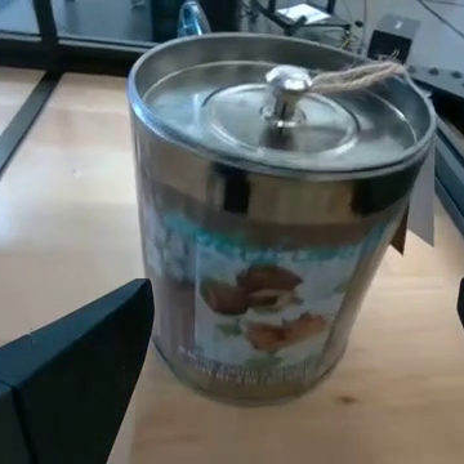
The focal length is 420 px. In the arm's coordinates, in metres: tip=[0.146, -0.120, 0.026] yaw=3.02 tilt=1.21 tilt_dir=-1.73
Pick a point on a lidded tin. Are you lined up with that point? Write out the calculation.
Lidded tin: at (281, 212)
Spot straight below the gripper: (317, 301)
Error right in the image: about -0.013 m
Error up in the image: about -0.004 m
Image right, in the arm's axes = (cos(yaw), sin(yaw)) = (cos(3.02), sin(3.02)) = (-0.993, 0.121)
Image up, in the arm's axes = (-sin(yaw), cos(yaw)) = (-0.121, -0.993)
Move = error right * image right + error up * image up = -0.013 * (-0.993, 0.121) + (-0.004) * (-0.121, -0.993) = (0.013, 0.002) m
Goal = tip + move = (0.146, -0.120) + (0.013, 0.002) = (0.159, -0.118) m
Length of the move = sqrt(0.013^2 + 0.002^2) = 0.013 m
Lined up (within 0.02 m)? 0.013 < 0.02, so yes
